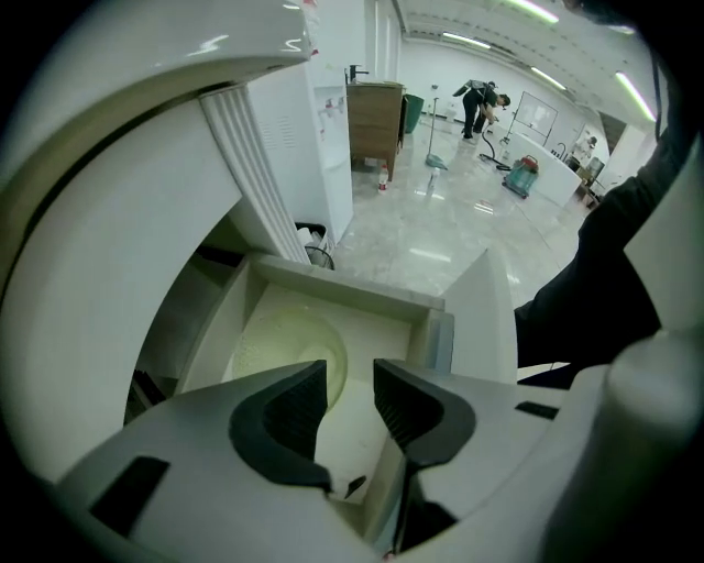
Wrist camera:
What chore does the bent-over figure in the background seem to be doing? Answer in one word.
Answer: Cleaning
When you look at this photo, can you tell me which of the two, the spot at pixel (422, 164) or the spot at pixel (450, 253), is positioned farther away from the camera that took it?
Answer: spot at pixel (422, 164)
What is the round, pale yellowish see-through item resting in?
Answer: It is resting in the white drawer.
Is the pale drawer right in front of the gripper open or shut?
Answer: It's open
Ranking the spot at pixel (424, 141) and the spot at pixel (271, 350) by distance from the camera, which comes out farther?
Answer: spot at pixel (424, 141)
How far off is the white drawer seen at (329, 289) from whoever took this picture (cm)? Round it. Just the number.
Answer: 18
